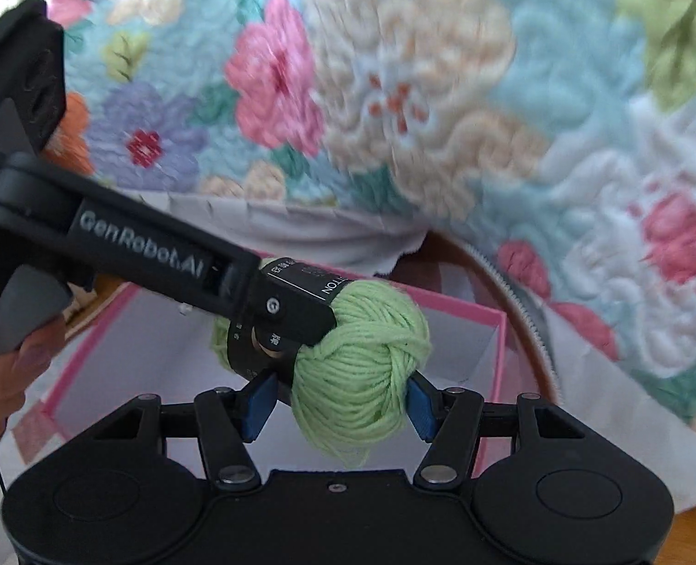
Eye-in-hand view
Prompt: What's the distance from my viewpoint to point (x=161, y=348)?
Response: approximately 0.296 metres

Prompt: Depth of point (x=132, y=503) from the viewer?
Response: approximately 0.040 metres

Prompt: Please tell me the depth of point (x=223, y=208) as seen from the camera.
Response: approximately 0.332 metres

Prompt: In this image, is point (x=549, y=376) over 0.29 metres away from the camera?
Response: no

